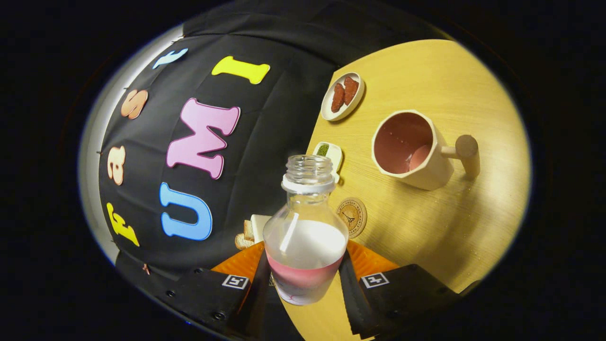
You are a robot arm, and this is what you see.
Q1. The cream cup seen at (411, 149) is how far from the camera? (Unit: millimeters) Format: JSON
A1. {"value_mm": 195}

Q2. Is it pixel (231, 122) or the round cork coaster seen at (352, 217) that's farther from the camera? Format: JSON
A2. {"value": "pixel (231, 122)"}

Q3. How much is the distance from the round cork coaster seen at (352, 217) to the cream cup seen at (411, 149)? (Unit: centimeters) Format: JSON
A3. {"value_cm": 19.3}

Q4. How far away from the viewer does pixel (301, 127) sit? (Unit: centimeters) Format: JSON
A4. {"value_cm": 68.1}

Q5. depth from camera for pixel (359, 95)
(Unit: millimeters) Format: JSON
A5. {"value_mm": 361}

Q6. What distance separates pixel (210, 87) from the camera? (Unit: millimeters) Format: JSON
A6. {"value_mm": 496}

